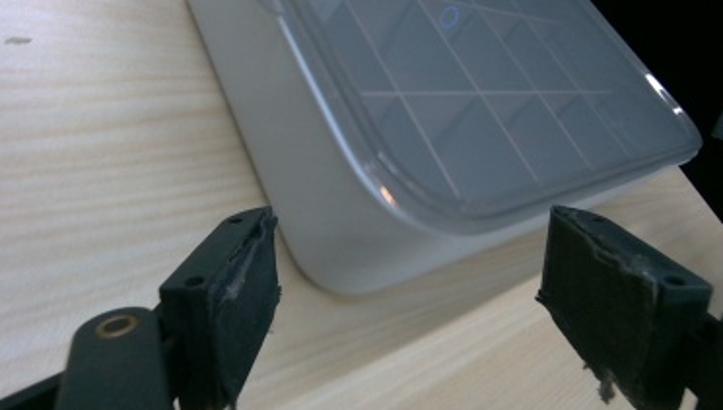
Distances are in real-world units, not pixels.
As the crow flies, point x=133, y=335 to point x=642, y=331 is 8.1 cm.
The estimated depth of point x=302, y=226 from the camera is 17.8 cm.
In camera coordinates, point x=158, y=12 has a depth of 23.0 cm.
Along the camera's viewing axis, point x=642, y=331 is 6.8 cm out.
Between point x=354, y=154 and point x=51, y=53, the object deeper in the scene is point x=51, y=53.
Point x=333, y=257 appears at a camera distance of 17.1 cm.
